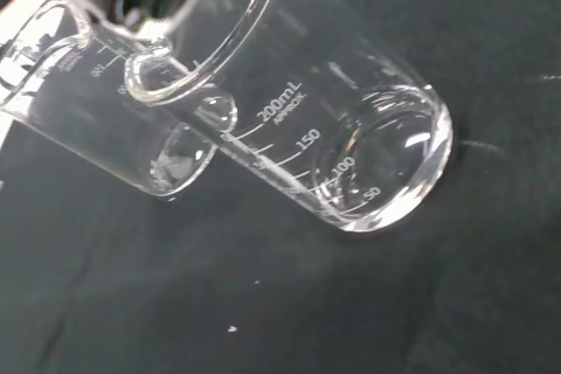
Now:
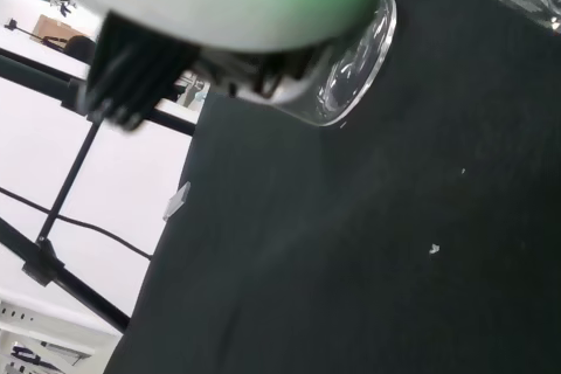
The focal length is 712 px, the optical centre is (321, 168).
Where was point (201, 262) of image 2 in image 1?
[19, 268]
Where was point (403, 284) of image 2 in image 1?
[208, 346]
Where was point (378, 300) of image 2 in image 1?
[188, 352]
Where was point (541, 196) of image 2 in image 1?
[299, 316]
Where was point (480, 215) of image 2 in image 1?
[263, 315]
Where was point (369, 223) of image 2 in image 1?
[187, 292]
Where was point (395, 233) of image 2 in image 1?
[205, 307]
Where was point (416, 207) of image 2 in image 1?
[222, 293]
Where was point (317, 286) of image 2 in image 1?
[139, 328]
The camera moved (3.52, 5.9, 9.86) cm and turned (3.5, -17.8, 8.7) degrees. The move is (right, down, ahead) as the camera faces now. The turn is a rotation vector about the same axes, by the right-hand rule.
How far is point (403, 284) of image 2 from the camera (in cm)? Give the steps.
Same point in image 1: (208, 346)
Lens distortion: small
Without the rotation = (208, 346) rotated by (-3.5, 17.8, -8.7) degrees = (463, 393)
Parallax in y = 393 − 284 = 109 px
Pixels from centre = 393 − 168 = 225 px
Depth = (focal length × move down − pixels from centre × move ahead) ÷ parallax = (712 × 5.9 − 225 × 9.86) ÷ 109 = (4200.8 − 2218.5) ÷ 109 = 1982.3 ÷ 109 = 18.2 cm
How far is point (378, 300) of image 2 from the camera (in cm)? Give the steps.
Same point in image 1: (188, 352)
Lens distortion: small
Without the rotation = (188, 352) rotated by (-3.5, 17.8, -8.7) degrees = (443, 400)
Parallax in y = 400 − 300 = 100 px
Pixels from centre = 400 − 168 = 232 px
Depth = (focal length × move down − pixels from centre × move ahead) ÷ parallax = (712 × 5.9 − 232 × 9.86) ÷ 100 = (4200.8 − 2287.52) ÷ 100 = 1913.28 ÷ 100 = 19.1 cm
